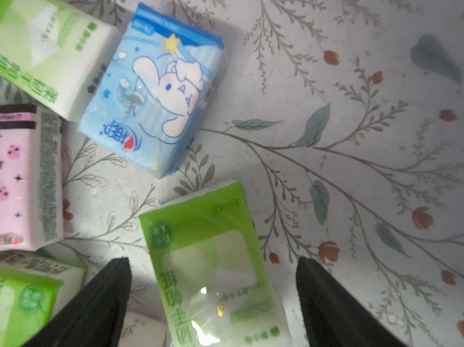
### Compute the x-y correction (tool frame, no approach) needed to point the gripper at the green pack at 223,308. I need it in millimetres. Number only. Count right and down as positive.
4, 24

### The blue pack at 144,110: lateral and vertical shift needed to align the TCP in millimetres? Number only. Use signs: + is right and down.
-35, -51

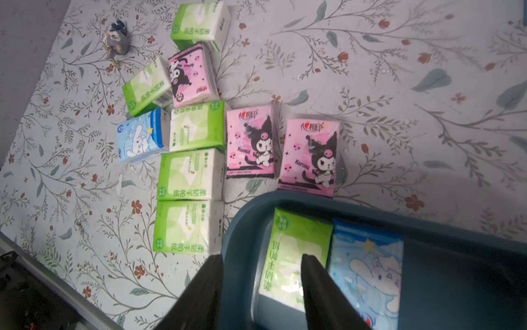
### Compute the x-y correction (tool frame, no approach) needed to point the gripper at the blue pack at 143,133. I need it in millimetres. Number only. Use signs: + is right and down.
-154, -12

